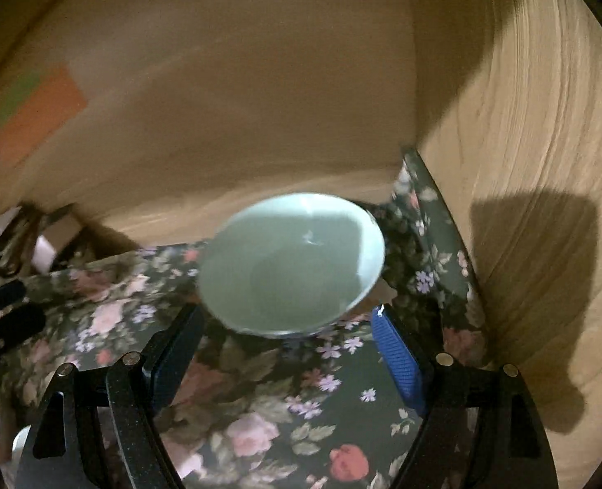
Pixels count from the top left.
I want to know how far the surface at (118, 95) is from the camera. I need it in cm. Around 16 cm.
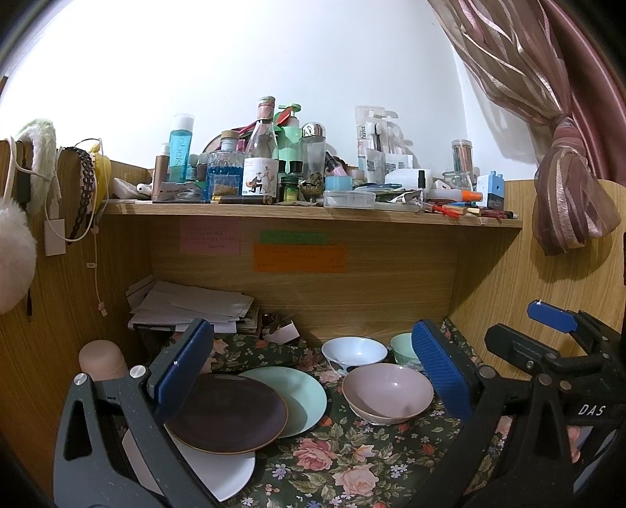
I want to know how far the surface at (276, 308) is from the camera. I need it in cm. Around 54 cm.
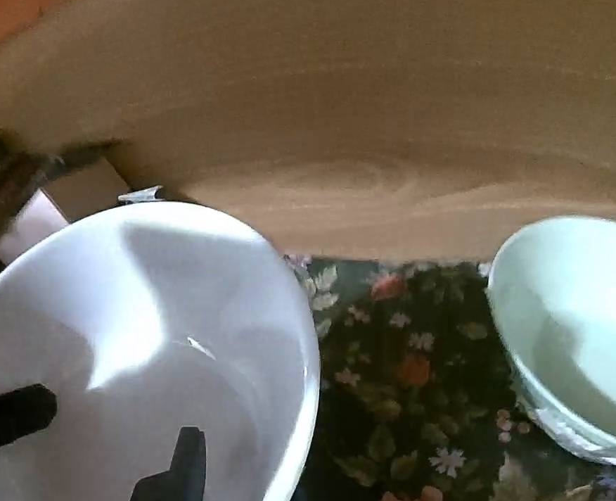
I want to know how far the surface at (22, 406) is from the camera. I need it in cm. Around 13 cm.
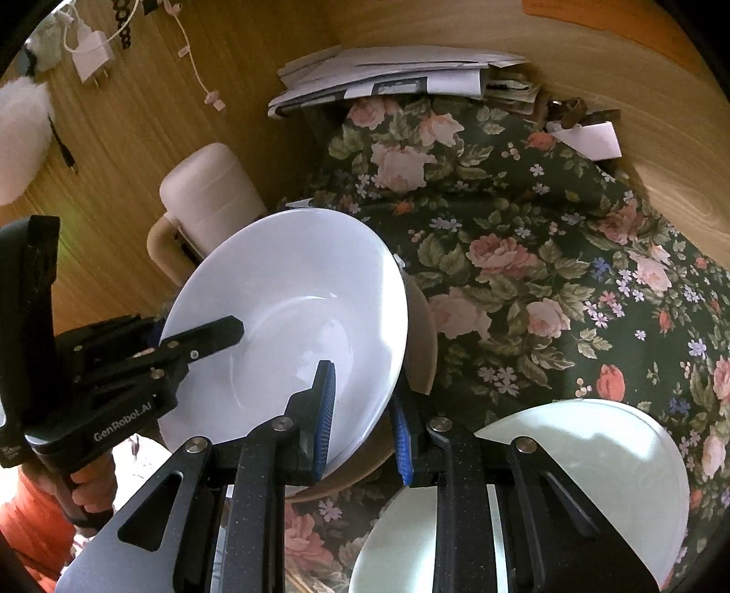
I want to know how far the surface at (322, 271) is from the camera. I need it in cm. Around 16 cm.
